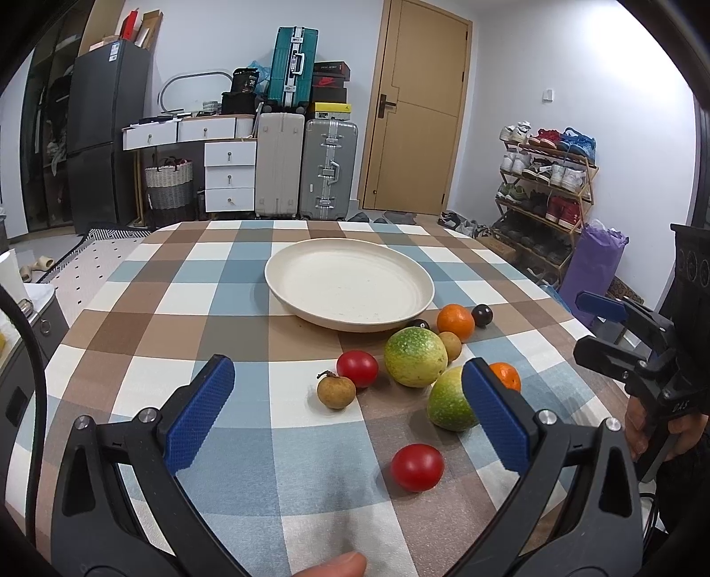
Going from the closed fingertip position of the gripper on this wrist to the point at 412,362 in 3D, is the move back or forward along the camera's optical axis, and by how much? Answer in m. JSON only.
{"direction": "forward", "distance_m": 0.077}

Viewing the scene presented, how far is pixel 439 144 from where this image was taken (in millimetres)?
2425

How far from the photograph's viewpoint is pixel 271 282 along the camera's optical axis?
1.038 ft

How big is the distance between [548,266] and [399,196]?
5.365 ft

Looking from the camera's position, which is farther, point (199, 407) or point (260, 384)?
point (260, 384)

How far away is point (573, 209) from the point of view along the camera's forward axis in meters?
1.203

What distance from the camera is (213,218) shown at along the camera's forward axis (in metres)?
1.902

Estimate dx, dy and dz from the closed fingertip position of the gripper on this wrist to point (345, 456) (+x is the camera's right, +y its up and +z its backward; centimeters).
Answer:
(-0.1, -9.3, -3.6)

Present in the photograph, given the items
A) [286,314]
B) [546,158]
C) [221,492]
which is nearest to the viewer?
[221,492]

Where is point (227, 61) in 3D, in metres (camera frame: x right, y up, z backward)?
(-0.976, 1.776, -1.536)

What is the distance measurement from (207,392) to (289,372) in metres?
0.158

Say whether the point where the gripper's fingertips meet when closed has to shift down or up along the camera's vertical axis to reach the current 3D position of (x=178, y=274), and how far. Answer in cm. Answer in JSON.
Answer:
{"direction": "up", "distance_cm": 4.0}

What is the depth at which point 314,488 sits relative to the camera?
0.141 metres

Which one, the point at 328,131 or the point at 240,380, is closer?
the point at 240,380

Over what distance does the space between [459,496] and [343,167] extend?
1.942 meters

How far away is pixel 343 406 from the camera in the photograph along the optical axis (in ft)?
0.644

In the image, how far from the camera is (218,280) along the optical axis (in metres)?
0.347

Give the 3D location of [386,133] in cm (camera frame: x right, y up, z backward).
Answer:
(36.9, 136.2, -228.5)

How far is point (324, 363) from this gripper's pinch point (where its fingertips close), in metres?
0.128

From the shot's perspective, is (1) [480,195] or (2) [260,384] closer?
(2) [260,384]

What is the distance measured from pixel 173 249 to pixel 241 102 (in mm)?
1679

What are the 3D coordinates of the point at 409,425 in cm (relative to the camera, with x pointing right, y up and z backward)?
(5.1, -12.0, -19.5)

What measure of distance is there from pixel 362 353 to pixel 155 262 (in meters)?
0.365

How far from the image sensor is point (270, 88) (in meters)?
1.489

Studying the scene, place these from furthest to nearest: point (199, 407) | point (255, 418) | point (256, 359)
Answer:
1. point (256, 359)
2. point (255, 418)
3. point (199, 407)

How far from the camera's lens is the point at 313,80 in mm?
1591

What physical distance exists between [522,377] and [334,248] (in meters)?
0.333
